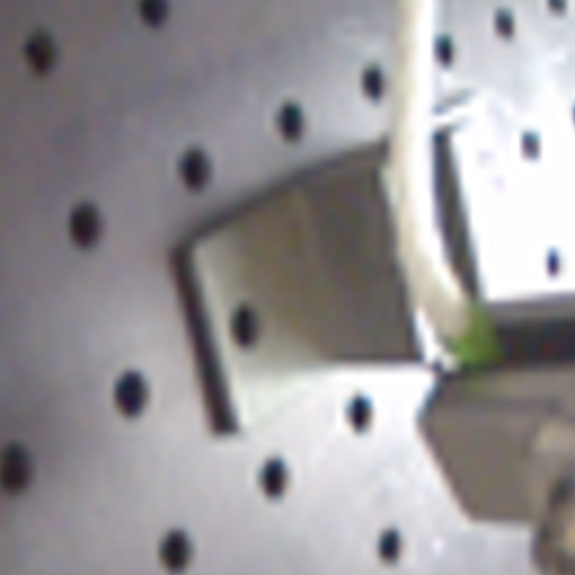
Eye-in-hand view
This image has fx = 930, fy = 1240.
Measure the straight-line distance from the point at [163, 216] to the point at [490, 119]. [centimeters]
about 9.4cm
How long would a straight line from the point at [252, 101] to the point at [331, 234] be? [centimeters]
about 2.5cm
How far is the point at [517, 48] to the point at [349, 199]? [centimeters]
about 8.2cm
